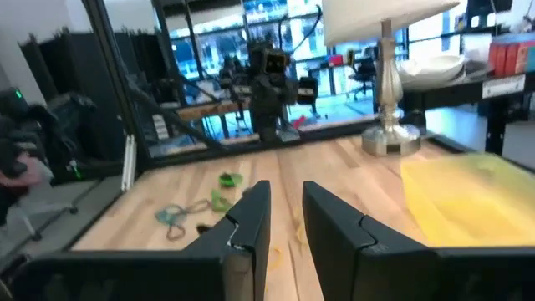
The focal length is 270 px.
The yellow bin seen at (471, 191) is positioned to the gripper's right.
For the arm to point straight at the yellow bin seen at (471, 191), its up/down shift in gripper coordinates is 14.3 centimeters down.
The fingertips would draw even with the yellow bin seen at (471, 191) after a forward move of 25.5 centimeters.
